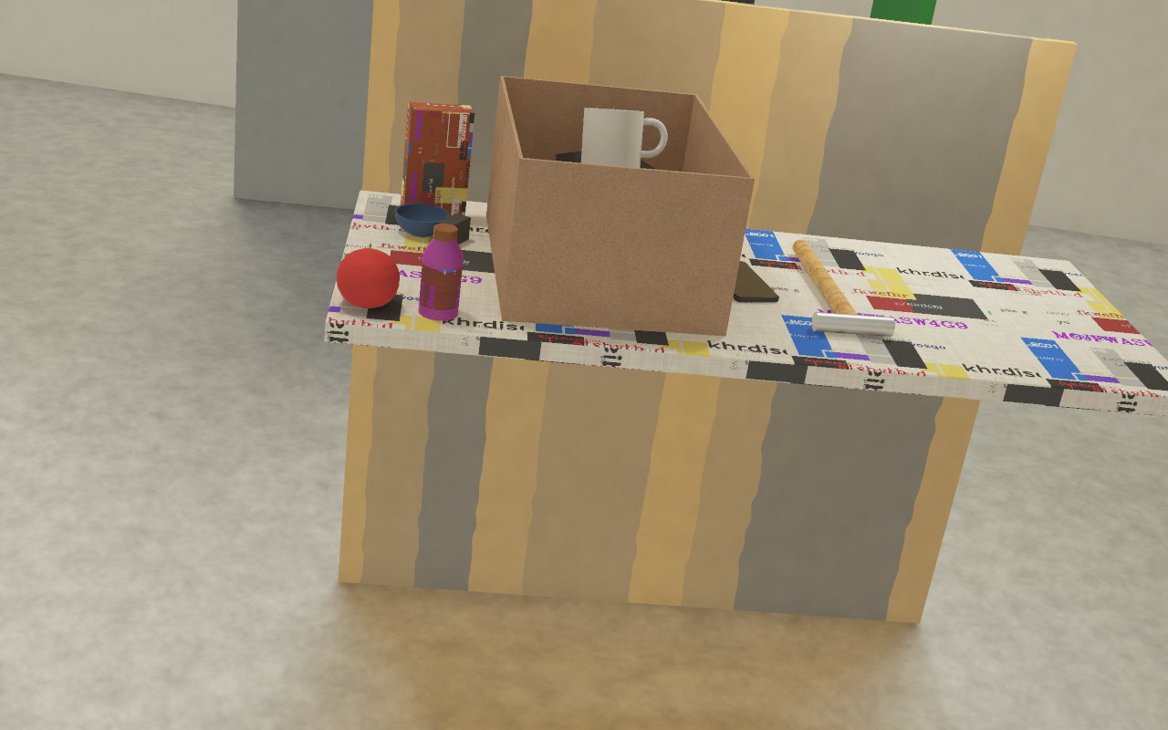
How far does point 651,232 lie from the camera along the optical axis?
182.8 cm

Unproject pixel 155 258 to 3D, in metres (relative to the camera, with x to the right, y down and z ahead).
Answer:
(-1.247, -0.309, 4.161)

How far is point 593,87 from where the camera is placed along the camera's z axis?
2.141 metres

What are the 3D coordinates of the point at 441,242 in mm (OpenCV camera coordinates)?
(-180, -155, 1801)

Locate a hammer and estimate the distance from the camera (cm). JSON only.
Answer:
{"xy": [838, 302], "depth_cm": 200.7}

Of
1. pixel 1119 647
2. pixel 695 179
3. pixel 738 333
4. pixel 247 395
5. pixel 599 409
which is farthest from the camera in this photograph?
pixel 247 395

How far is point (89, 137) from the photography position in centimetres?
506.7

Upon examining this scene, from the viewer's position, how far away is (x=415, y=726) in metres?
2.465

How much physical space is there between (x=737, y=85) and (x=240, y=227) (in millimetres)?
2430

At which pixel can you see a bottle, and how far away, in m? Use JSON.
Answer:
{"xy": [441, 275], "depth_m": 1.807}

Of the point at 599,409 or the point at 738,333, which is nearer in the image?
the point at 738,333

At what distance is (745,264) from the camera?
2.140m

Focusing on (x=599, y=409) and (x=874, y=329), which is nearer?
(x=874, y=329)

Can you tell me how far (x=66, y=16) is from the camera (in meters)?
5.518

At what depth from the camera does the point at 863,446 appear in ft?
9.046

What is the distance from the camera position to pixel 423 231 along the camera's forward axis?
2.074 m

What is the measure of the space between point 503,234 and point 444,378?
0.768 metres

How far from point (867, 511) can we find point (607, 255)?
1199mm

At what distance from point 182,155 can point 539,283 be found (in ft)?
11.500
